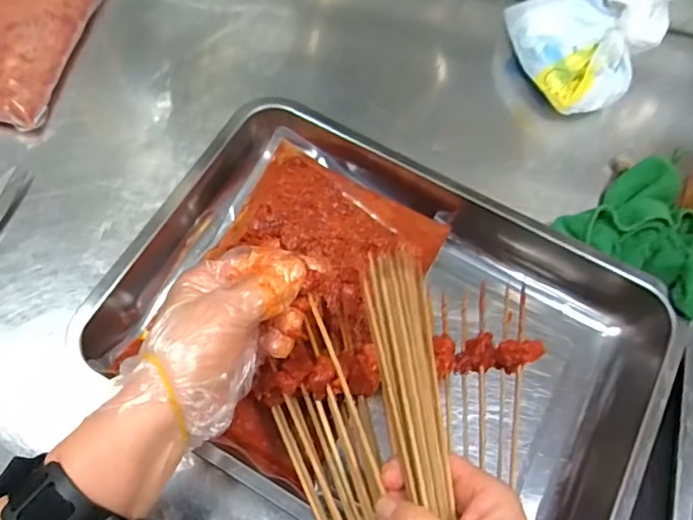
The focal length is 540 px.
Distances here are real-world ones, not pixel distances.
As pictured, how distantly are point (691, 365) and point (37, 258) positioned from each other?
52.1 centimetres

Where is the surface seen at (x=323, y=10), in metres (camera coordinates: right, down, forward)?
(-0.031, -0.256, 0.591)

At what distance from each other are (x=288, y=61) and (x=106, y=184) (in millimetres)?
220

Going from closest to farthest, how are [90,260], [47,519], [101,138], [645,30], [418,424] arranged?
1. [47,519]
2. [418,424]
3. [90,260]
4. [101,138]
5. [645,30]

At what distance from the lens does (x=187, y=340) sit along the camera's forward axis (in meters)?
0.259

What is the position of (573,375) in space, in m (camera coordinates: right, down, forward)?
(0.180, 0.097, 0.461)

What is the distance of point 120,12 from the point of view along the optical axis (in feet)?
1.851

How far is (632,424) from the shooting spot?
0.404m

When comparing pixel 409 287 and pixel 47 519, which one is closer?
pixel 47 519

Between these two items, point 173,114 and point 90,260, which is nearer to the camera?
point 90,260

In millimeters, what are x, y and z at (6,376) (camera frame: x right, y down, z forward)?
(-267, 91, 379)

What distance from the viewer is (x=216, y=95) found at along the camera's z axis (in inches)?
20.81

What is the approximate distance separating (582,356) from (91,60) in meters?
0.539

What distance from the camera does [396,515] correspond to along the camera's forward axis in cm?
28.2

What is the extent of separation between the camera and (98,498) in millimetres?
233

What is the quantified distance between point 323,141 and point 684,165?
1.133ft

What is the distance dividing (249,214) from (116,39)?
262mm

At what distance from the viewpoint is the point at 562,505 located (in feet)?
1.279

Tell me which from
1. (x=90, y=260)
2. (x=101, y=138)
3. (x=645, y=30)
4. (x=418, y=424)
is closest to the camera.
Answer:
(x=418, y=424)

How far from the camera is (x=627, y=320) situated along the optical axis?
18.24 inches

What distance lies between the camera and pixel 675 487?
387 mm

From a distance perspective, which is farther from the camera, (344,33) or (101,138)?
(344,33)

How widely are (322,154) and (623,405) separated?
312 mm
